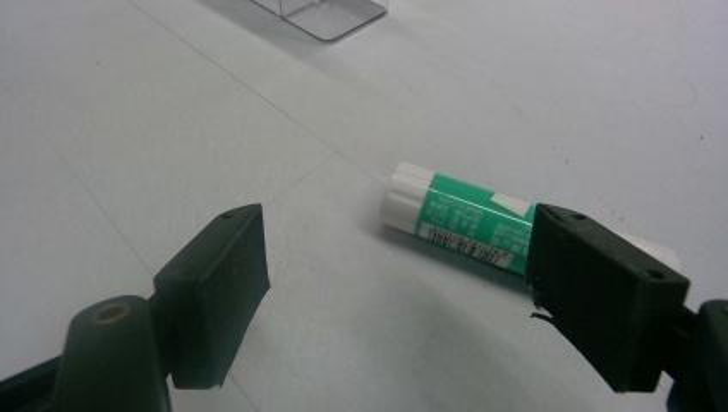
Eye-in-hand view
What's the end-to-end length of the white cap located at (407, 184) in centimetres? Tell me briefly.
About 2.3cm, I think.
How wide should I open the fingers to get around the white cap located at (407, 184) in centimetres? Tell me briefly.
roughly 1.3cm
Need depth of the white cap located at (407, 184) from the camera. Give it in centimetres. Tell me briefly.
Looks like 13.8cm.
